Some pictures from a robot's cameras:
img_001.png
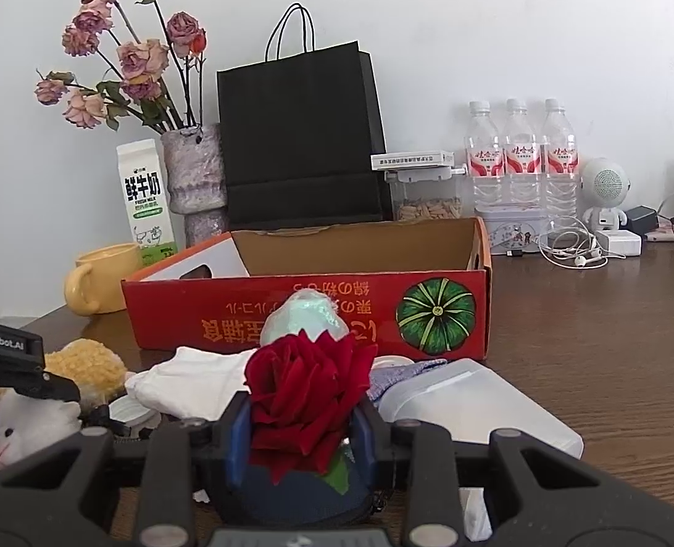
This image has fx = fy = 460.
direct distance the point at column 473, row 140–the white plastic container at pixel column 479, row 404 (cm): 57.9
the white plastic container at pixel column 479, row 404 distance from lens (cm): 19.7
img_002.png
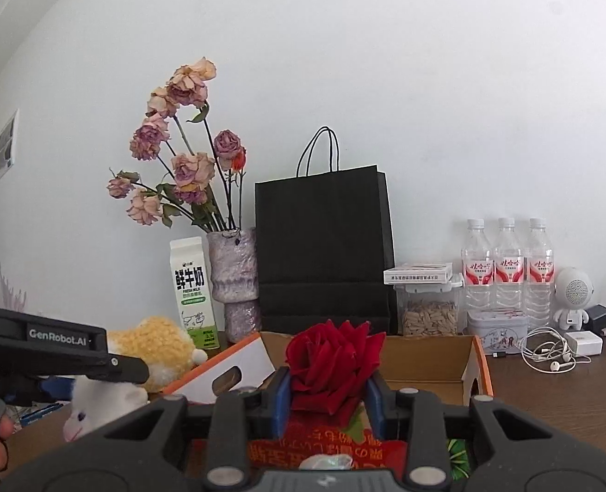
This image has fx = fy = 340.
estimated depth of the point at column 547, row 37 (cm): 50.8
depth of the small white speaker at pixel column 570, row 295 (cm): 48.3
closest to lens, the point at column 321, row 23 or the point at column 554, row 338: point at column 554, row 338
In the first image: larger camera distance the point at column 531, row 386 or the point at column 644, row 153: point at column 644, row 153
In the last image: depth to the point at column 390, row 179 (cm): 66.7
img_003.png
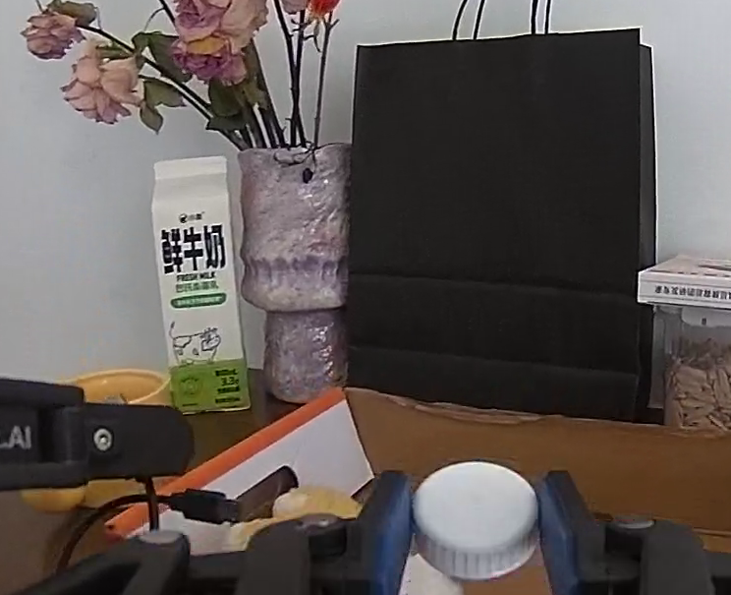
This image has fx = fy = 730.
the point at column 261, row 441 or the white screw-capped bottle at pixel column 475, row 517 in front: white screw-capped bottle at pixel column 475, row 517
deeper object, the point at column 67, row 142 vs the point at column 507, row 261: point at column 67, row 142
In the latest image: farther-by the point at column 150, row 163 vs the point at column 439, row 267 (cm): 27.1
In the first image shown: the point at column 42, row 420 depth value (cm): 20.9
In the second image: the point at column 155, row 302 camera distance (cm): 93.1
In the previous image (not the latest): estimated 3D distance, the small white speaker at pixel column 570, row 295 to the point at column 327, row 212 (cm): 47.7
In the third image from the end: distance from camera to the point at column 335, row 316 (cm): 29.8
